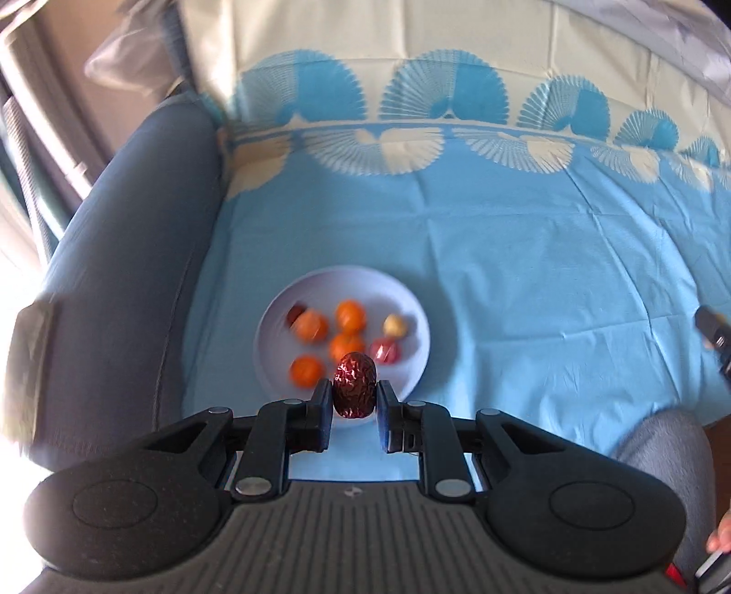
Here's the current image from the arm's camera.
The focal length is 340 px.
- the wrinkled dark red date at (355, 385) span across: 0.7in
- nearer the camera, the pale round plate at (411, 299) or the wrinkled dark red date at (355, 385): the wrinkled dark red date
- spatial distance the blue cloth at (525, 255) to the wrinkled dark red date at (355, 385): 16.2in
- approx. length of the wrinkled dark red date at (355, 385): 1.1in
- range to the blue cloth at (525, 255): 17.7in
